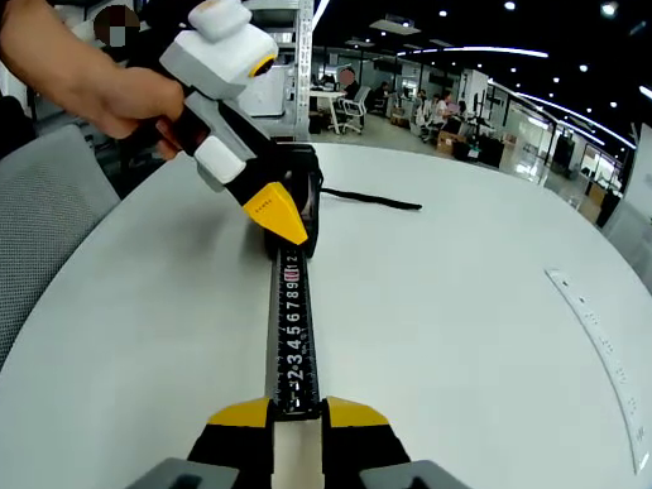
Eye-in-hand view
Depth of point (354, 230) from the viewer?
27.7 cm.
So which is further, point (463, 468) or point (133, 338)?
Point (133, 338).
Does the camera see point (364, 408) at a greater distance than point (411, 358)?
No.
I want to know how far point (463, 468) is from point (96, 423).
21.5 cm.
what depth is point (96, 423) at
8.5 cm.
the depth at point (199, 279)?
19.7 cm.
